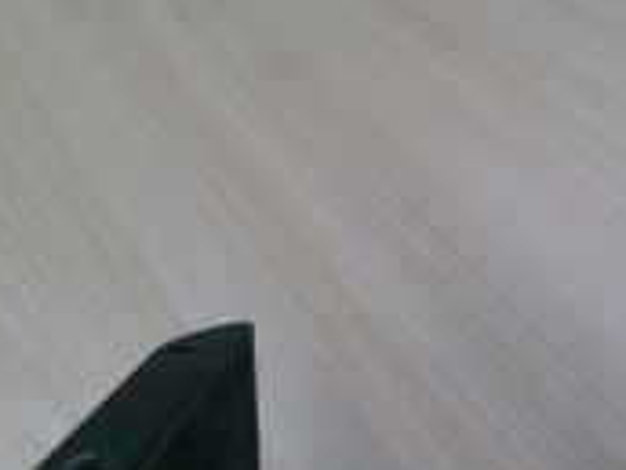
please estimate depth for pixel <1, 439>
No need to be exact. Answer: Around 149 mm.
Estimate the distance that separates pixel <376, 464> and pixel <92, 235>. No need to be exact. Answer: approx 84 mm
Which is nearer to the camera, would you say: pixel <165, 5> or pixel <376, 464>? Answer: Going with pixel <376, 464>.
